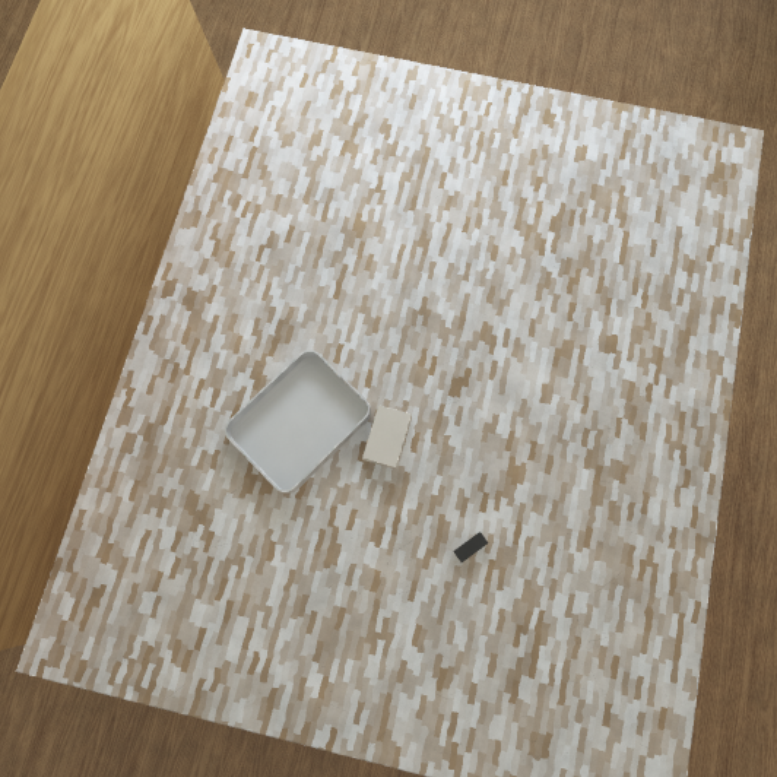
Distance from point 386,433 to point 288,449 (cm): 14.7
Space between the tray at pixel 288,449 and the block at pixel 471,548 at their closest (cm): 22.1
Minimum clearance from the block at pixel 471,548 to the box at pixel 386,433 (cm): 14.2
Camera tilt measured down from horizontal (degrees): 76
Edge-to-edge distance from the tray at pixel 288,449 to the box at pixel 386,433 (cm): 0.9
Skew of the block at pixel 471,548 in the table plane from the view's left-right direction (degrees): 34
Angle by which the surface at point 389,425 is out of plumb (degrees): 90
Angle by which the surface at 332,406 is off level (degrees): 0
